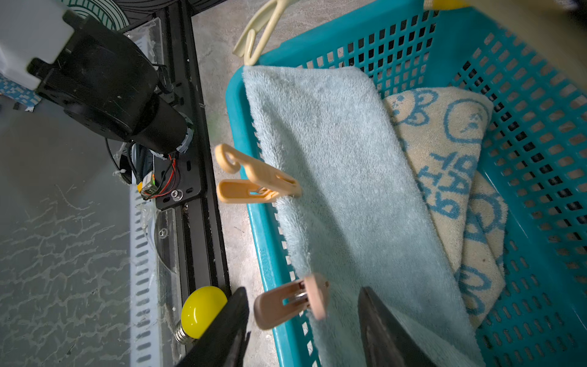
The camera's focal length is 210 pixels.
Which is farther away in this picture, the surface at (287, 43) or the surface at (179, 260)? The farther one is the surface at (179, 260).
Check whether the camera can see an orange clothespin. Yes.
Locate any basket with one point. (523, 159)
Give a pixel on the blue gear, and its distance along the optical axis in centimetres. I'd need a view that shows the blue gear, and this one doesn't.
